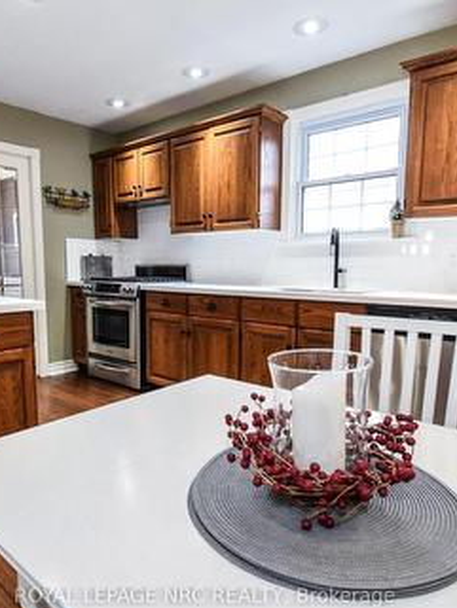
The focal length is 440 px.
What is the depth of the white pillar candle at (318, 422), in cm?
64.3
